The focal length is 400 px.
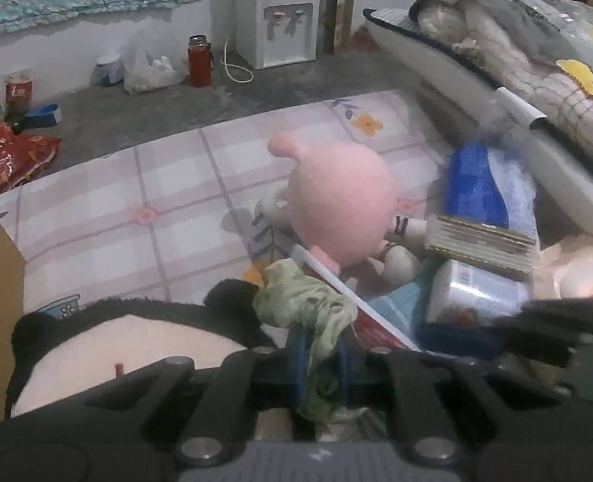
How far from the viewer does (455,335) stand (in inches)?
8.71

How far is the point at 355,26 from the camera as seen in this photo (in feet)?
5.011

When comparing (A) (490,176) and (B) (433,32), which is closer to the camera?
(A) (490,176)

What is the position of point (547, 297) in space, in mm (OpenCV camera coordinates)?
(172, 39, 234)

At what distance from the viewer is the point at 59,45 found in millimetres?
1189

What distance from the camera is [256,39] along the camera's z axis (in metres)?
1.316

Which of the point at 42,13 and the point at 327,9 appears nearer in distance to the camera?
the point at 42,13

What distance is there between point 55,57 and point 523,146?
157.8cm

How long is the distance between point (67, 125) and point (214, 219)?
1188mm

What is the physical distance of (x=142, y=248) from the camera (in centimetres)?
31.8

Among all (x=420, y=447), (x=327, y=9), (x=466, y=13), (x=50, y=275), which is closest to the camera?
(x=420, y=447)

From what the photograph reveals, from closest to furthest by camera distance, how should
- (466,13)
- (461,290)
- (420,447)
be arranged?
(420,447) < (461,290) < (466,13)

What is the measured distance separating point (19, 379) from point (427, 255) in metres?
0.268

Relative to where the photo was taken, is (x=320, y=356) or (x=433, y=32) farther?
(x=433, y=32)

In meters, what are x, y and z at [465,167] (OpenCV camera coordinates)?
(0.149, -0.065, 0.328)

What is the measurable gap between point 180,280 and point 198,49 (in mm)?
1187

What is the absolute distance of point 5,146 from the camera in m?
0.937

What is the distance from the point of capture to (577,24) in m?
0.380

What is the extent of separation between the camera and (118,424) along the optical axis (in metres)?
0.063

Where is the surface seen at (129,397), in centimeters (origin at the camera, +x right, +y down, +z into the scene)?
(-3.7, 3.4, 7.7)

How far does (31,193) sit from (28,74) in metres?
1.283

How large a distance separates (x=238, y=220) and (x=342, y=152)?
11.4 cm

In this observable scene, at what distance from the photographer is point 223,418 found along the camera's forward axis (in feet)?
0.223
